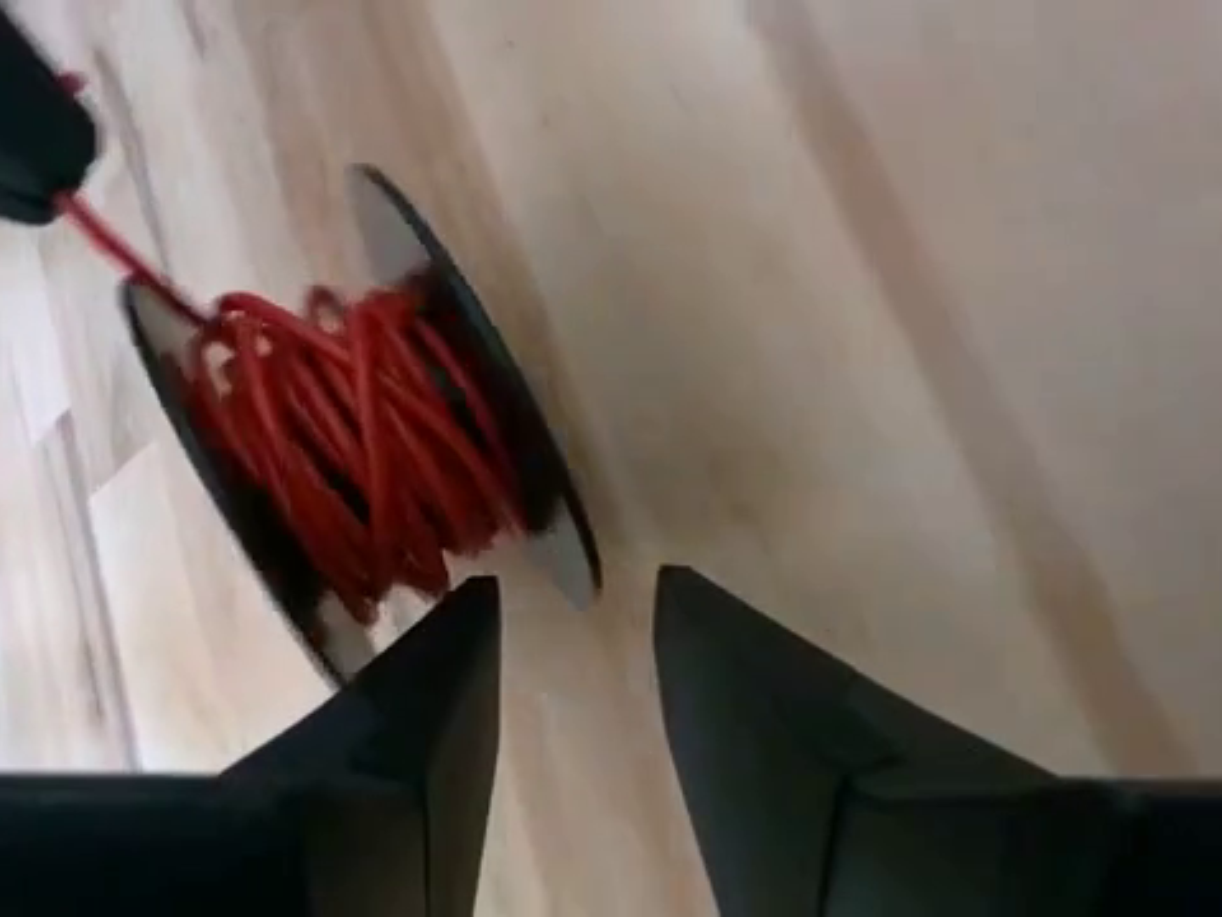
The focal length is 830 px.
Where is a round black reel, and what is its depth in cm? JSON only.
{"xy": [446, 306], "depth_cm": 11.5}
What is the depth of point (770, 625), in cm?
8.7
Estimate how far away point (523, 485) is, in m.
0.118
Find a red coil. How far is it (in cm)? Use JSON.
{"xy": [311, 390], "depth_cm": 11.1}
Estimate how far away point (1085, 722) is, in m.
0.092
